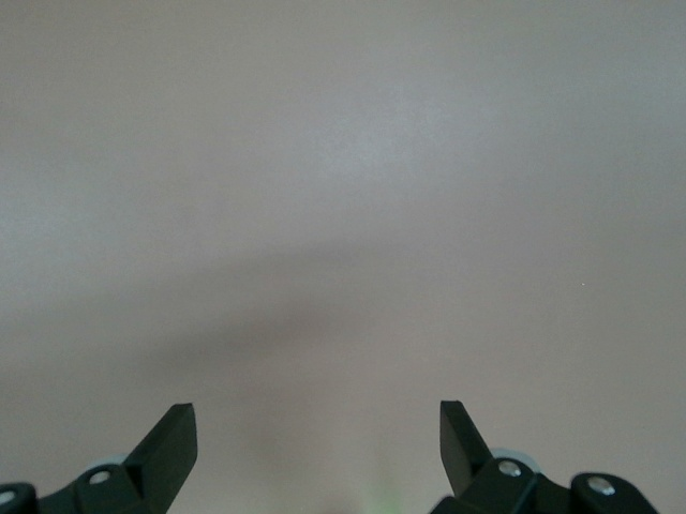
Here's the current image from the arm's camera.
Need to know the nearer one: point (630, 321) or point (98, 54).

Point (98, 54) is closer to the camera.

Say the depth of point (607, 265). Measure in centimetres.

Approximately 64.5 centimetres.

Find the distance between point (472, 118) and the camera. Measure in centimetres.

I'd say 60.3 centimetres.

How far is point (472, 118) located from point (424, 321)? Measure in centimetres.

roughly 31.4 centimetres

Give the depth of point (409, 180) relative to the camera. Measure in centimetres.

About 61.5 centimetres from the camera.

